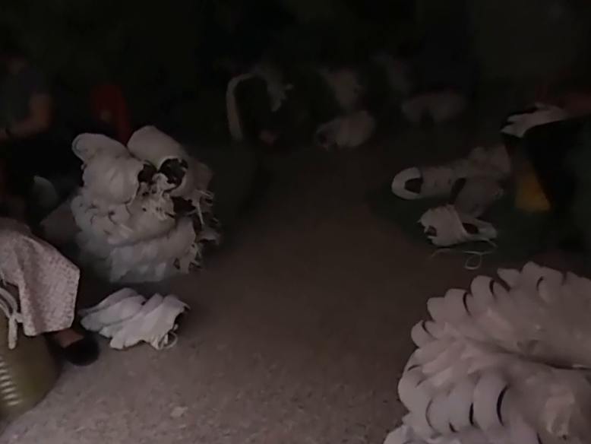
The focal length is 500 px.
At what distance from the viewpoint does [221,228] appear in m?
1.928

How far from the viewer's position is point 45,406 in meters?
1.280

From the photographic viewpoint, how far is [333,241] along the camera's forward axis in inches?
70.76

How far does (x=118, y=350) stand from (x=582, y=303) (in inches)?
47.40

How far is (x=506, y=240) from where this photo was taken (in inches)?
61.80

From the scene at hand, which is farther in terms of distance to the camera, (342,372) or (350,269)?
(350,269)

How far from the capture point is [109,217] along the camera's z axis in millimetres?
1648

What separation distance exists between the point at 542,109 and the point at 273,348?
103.8 centimetres

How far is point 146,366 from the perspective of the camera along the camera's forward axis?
138.6cm

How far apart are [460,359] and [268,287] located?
3.492ft

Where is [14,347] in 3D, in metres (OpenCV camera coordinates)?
(-0.688, 0.305, 1.216)

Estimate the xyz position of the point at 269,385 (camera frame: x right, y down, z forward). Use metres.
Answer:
(-0.066, 0.408, 1.247)

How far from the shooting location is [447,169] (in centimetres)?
184.5

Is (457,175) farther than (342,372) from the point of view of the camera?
Yes

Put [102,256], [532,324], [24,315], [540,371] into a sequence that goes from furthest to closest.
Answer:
[102,256], [24,315], [532,324], [540,371]

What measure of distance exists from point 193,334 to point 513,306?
0.909 meters

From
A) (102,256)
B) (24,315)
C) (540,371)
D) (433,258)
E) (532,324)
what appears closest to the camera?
(540,371)

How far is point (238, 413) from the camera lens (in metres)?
1.181

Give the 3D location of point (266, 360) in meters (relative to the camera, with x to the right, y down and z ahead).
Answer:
(-0.078, 0.372, 1.335)

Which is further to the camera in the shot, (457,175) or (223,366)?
(457,175)

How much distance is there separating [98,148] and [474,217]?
1.357 metres

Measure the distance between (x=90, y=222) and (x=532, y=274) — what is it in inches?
53.68

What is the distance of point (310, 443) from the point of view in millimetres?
1072
